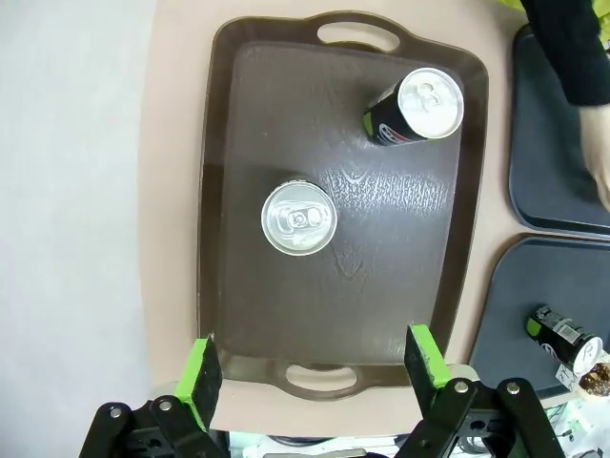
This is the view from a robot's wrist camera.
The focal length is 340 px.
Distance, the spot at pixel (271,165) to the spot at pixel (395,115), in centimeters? Looks like 14.6 centimeters.
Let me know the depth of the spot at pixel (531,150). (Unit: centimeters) 34.7 centimeters, roughly.
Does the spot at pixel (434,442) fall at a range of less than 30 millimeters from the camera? no
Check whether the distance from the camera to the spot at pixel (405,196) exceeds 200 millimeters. yes
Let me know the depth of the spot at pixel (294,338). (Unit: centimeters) 38.9 centimeters.
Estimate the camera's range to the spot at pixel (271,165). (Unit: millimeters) I'd say 337 millimeters.
